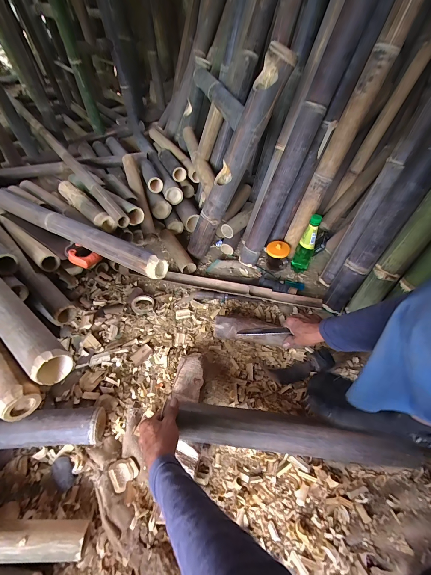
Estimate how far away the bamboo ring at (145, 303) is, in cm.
83.7
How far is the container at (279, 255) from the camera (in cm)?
89.6
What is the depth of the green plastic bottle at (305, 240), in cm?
84.1
